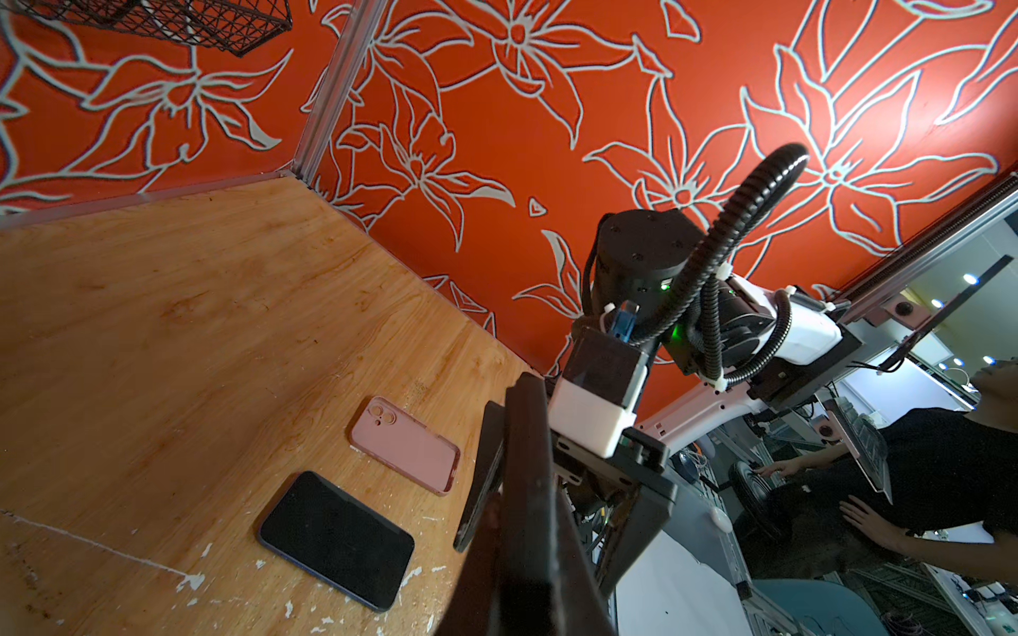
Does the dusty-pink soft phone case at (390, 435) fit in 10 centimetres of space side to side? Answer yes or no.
yes
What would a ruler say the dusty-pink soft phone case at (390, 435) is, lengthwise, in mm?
Roughly 150 millimetres.
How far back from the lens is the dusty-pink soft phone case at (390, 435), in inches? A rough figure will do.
It's 19 inches away.
